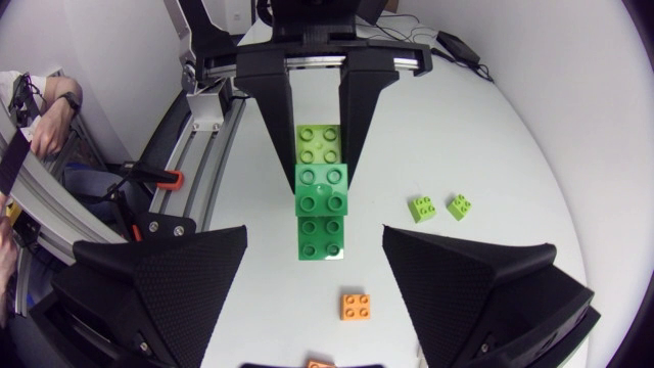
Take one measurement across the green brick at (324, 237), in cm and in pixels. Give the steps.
Actual size: about 2.8 cm
Endpoints: (299, 238), (343, 237)
Size in pixels = sqrt((343 - 299)^2 + (238 - 237)^2) = 44 px
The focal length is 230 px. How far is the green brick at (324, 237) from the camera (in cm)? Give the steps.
Distance = focal length * actual size / size in pixels = 230 * 2.8 / 44 = 14.6 cm
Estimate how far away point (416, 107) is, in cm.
49.7
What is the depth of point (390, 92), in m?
0.522
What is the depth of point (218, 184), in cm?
32.5
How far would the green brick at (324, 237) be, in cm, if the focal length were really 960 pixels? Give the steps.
Distance = focal length * actual size / size in pixels = 960 * 2.8 / 44 = 61.1 cm
